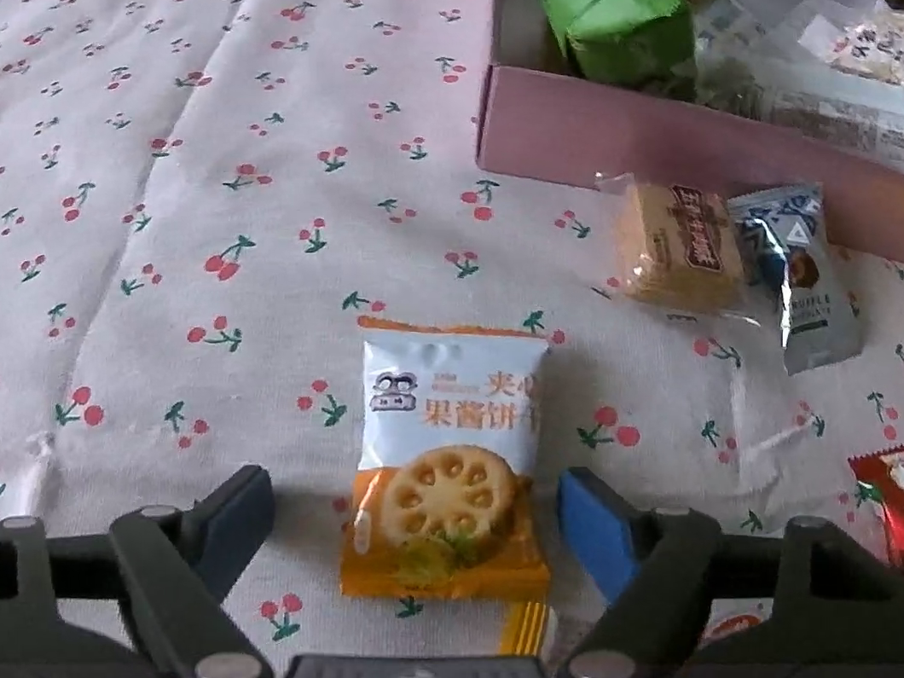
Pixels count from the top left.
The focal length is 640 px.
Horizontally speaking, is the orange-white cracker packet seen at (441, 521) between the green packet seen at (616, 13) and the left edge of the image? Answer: yes
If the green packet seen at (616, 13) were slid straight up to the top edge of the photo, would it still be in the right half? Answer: yes
